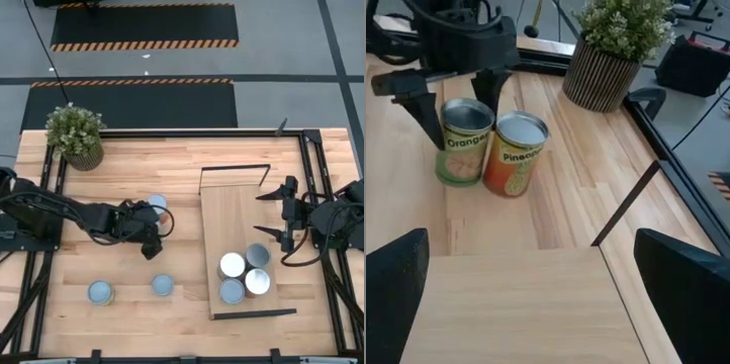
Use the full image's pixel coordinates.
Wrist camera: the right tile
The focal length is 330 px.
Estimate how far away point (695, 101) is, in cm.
284.0
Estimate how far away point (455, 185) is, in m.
0.454
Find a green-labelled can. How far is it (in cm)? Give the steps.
Pixel: (463, 142)
Endpoints: (460, 185), (469, 98)
Apparent span = sqrt((469 - 460)^2 + (185 - 98)^2) = 87 px
Real span: about 11.8 cm
Depth = focal length * real span / apparent span = 330 * 11.8 / 87 = 44.8 cm
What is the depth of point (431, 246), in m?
0.381
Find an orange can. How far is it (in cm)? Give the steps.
Pixel: (514, 155)
Endpoints: (501, 195), (528, 114)
Apparent span = sqrt((528 - 501)^2 + (195 - 114)^2) = 85 px
Real span: about 11.5 cm
Depth = focal length * real span / apparent span = 330 * 11.5 / 85 = 44.6 cm
